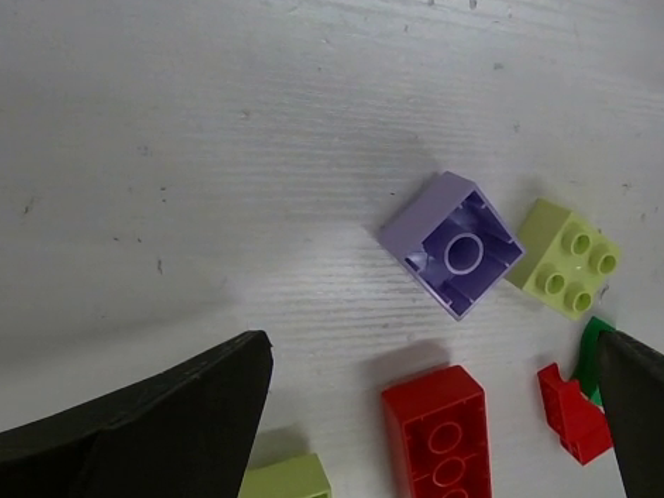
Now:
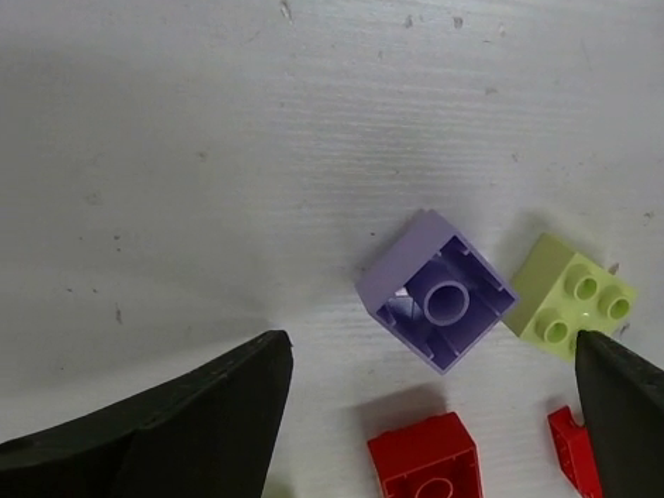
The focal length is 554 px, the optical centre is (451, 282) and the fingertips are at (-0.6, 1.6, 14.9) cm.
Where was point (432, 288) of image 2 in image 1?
[452, 238]
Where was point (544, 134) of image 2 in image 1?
[542, 108]
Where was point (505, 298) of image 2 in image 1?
[514, 250]
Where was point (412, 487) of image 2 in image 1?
[425, 431]
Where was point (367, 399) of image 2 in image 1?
[380, 354]
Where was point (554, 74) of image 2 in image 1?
[552, 54]
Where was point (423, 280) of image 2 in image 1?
[445, 231]
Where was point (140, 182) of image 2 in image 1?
[187, 136]
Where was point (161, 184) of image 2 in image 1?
[206, 139]
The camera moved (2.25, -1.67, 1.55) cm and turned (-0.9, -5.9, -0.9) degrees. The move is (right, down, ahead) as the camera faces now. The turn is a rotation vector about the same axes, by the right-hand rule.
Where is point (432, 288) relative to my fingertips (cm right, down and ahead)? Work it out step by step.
In image 1: (452, 238)
Lens distortion: small
With the camera's turn undone = (452, 238) rotated by (0.9, 5.9, 0.9) degrees = (510, 229)
Shift in x = 510 − 432 = 78 px
Pixels from centre = 510 − 451 = 59 px
Depth = (focal length × move right − pixels from centre × move ahead) ÷ shift = (554 × 2.25 − 59 × 1.55) ÷ 78 = (1246.5 − 91.45) ÷ 78 = 1155.05 ÷ 78 = 14.8 cm
Right of the camera = (x − centre x) × depth ÷ focal length = (432 − 451) × 14.8 ÷ 554 = -0.5 cm
Down from the camera = (y − centre y) × depth ÷ focal length = (288 − 282) × 14.8 ÷ 554 = 0.2 cm
Offset = (right, down, depth) − fingertips = (-0.5, 0.2, 14.8) − (-0.6, 1.6, 14.9) = (0.1, -1.4, -0.1) cm
Between the fingers? maybe
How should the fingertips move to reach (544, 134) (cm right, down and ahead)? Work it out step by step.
In image 1: (542, 108)
Lens distortion: small
With the camera's turn undone = (542, 108) rotated by (0.9, 5.9, 0.9) degrees = (605, 96)
Shift in x = 605 − 544 = 61 px
Pixels from centre = 605 − 451 = 154 px
Depth = (focal length × move right − pixels from centre × move ahead) ÷ shift = (554 × 2.25 − 154 × 1.55) ÷ 61 = (1246.5 − 238.7) ÷ 61 = 1007.8 ÷ 61 = 16.5 cm
Right of the camera = (x − centre x) × depth ÷ focal length = (544 − 451) × 16.5 ÷ 554 = 2.8 cm
Down from the camera = (y − centre y) × depth ÷ focal length = (134 − 282) × 16.5 ÷ 554 = -4.4 cm
Offset = (right, down, depth) − fingertips = (2.8, -4.4, 16.5) − (-0.6, 1.6, 14.9) = (3.4, -6.0, 1.6) cm
Between the fingers? no
